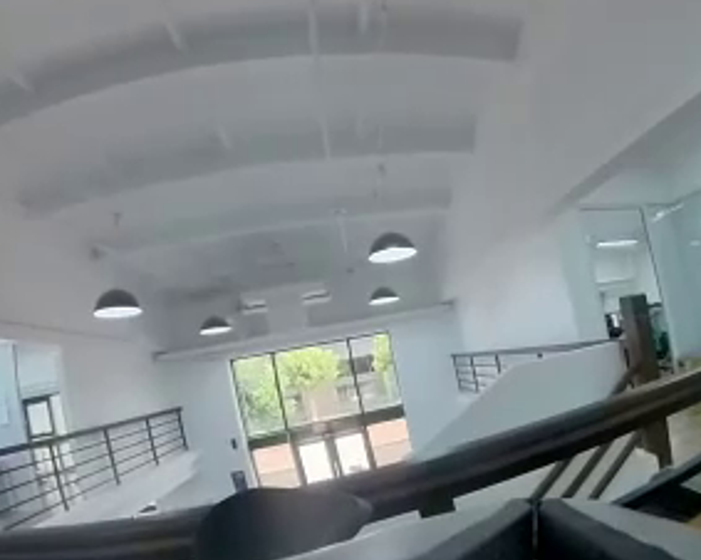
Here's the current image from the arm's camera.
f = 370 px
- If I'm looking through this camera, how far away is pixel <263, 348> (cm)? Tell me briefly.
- The depth of pixel <263, 348> is 627.2 centimeters.
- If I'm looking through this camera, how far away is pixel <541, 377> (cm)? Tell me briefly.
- The depth of pixel <541, 377> is 195.0 centimeters.
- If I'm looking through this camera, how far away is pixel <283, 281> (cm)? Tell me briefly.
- The depth of pixel <283, 281> is 633.6 centimeters.
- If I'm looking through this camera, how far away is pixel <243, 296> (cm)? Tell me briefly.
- The depth of pixel <243, 296> is 626.5 centimeters.
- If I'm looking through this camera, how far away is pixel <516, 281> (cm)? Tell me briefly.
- The depth of pixel <516, 281> is 404.4 centimeters.
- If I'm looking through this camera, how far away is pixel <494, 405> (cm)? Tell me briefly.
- The depth of pixel <494, 405> is 191.5 centimeters.
